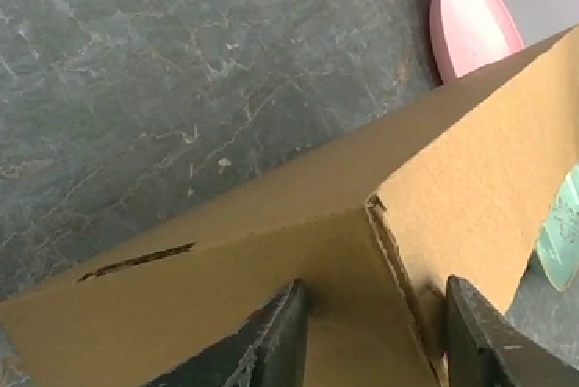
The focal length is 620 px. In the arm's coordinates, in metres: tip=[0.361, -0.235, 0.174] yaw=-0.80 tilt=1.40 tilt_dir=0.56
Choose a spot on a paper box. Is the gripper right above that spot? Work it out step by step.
Paper box: at (440, 190)
Going straight down, the gripper lands at: (374, 288)
Offset right in the picture ≈ 0.010 m
Offset up in the picture ≈ 0.026 m
Picture right, in the arm's axes = (cos(yaw), sin(yaw)) = (cos(-0.80), sin(-0.80)) = (0.697, -0.717)
Picture up, in the arm's axes = (-sin(yaw), cos(yaw)) = (0.717, 0.697)
Move = offset right · picture right + offset up · picture up = 0.010 · (0.697, -0.717) + 0.026 · (0.717, 0.697) = (0.026, 0.011) m
Goal = tip + move = (0.361, -0.235) + (0.026, 0.011) = (0.387, -0.224) m
Length of the move = √(0.026² + 0.011²) = 0.028 m
Lined up (within 0.02 m)? 0.028 ≥ 0.02, so no
